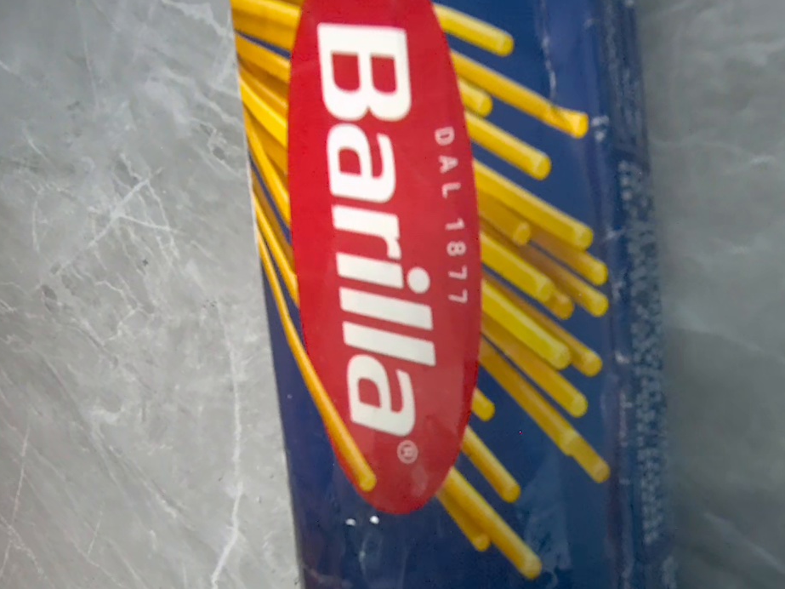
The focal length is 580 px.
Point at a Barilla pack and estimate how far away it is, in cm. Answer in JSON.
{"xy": [435, 35], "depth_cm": 8.7}
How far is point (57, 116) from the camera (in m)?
0.180
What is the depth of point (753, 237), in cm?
10.6
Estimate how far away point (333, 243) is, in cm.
9.3
